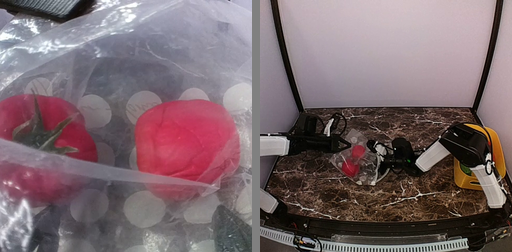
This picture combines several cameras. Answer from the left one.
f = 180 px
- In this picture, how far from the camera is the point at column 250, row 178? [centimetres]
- 11.8cm
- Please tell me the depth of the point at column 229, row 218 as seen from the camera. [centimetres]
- 7.2cm
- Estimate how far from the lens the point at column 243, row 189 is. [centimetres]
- 11.3cm
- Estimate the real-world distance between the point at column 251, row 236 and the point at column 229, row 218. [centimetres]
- 1.8cm
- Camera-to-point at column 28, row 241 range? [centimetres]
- 6.0cm
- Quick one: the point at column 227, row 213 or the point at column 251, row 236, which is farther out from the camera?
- the point at column 227, row 213
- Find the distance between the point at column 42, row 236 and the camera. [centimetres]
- 7.4cm
